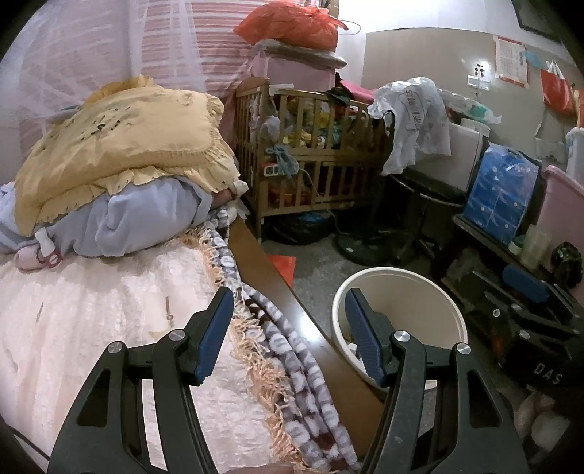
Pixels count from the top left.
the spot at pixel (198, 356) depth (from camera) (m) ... 0.063
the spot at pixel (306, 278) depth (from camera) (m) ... 1.069
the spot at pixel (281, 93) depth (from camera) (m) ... 0.818
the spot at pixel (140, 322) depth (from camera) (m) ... 0.273
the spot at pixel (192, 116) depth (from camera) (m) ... 0.442
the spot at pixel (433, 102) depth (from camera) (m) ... 0.715
